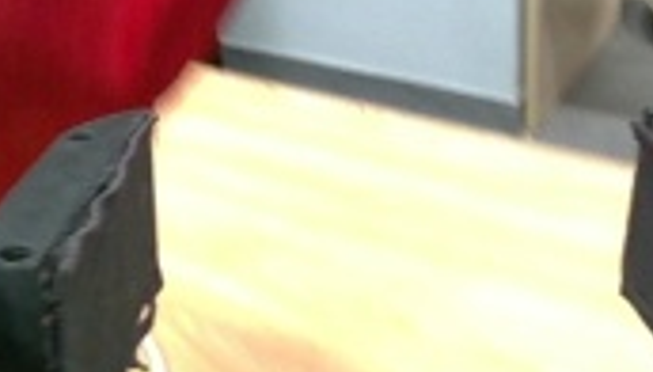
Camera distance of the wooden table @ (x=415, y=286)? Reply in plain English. Somewhere near 450 mm.
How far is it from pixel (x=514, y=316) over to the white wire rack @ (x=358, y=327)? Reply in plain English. This photo doesn't show any white wire rack.
